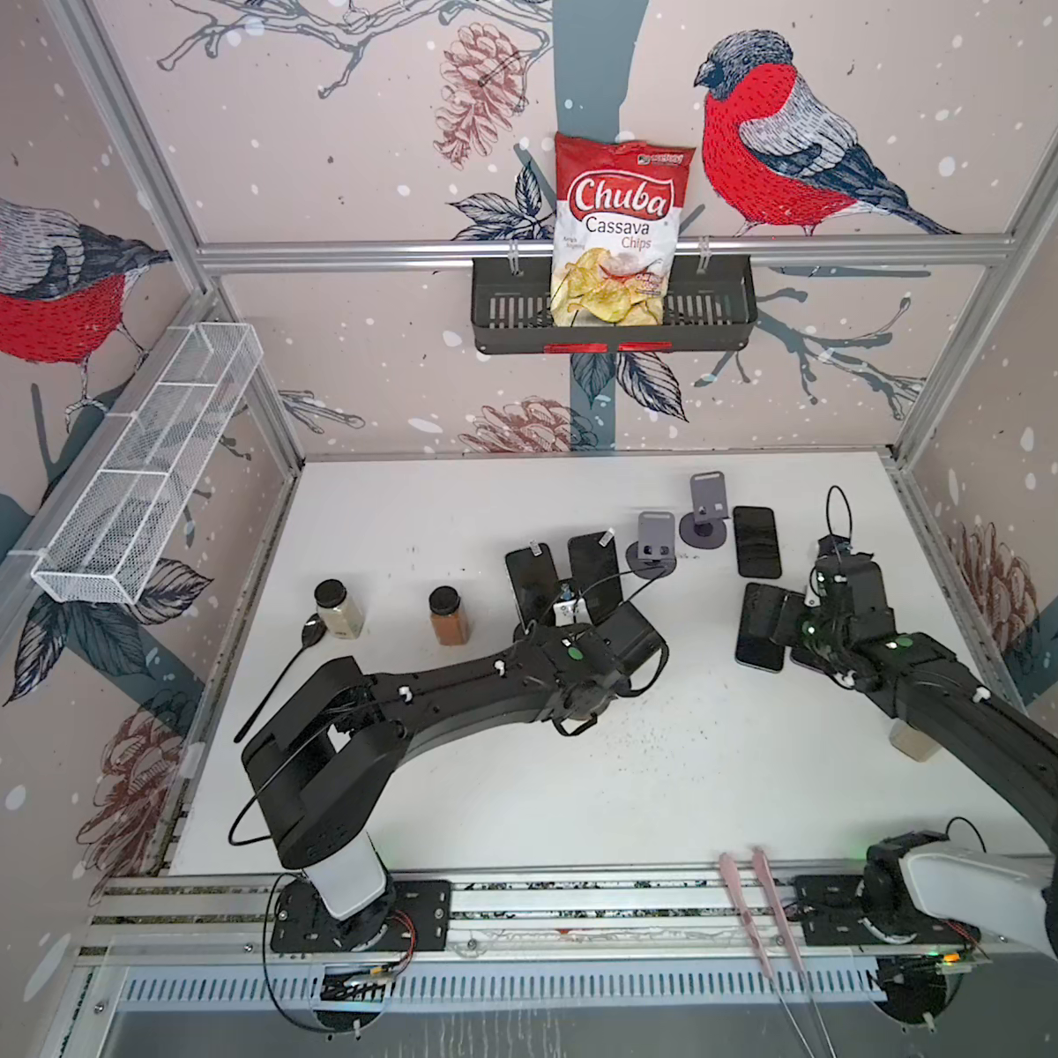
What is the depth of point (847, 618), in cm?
66.6
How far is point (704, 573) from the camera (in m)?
1.06
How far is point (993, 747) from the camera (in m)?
0.51
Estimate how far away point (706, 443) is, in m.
1.26
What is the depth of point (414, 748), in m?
0.48
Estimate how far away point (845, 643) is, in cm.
68.6
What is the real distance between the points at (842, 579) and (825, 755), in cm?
32.9
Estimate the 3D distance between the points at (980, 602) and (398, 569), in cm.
97.0
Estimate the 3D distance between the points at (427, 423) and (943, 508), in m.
0.97
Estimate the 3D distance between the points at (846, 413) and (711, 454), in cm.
26.2
